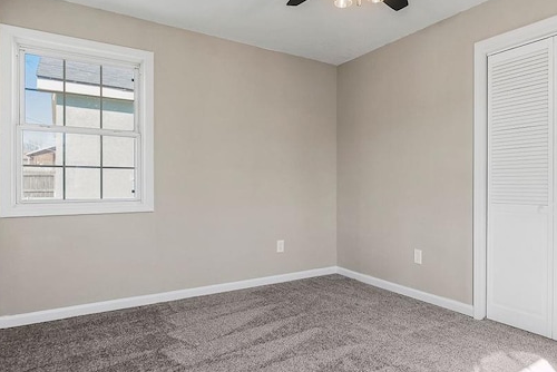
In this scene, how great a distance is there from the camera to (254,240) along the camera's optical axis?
4.09m

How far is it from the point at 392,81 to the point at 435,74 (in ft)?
1.74

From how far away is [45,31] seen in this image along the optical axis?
10.4 ft

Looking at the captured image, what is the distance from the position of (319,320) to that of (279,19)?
8.20 feet

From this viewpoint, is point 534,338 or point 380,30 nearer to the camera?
point 534,338

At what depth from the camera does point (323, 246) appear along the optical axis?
455cm

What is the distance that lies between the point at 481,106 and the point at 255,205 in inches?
90.0

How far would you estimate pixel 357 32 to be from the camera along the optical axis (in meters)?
3.62

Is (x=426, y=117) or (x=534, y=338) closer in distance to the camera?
(x=534, y=338)

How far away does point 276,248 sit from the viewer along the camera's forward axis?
4.23 metres

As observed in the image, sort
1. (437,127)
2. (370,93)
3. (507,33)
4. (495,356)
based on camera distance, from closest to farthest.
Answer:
(495,356), (507,33), (437,127), (370,93)

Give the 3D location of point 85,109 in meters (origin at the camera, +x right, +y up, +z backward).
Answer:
(-1.59, 0.63, -3.42)

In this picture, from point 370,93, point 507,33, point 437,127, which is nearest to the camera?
point 507,33

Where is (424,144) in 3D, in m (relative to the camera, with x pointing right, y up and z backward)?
(1.32, 0.37, -3.48)

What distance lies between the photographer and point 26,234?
3117mm

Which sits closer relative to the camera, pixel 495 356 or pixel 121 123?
pixel 495 356

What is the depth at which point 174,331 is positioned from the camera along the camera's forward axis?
2.91 metres

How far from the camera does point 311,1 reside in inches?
120

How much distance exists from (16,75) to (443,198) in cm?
351

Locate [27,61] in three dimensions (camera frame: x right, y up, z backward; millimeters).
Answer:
(-1936, 965, -3231)

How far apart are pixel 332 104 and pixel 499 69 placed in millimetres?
2023

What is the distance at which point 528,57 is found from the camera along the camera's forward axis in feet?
8.79

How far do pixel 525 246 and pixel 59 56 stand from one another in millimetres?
3850
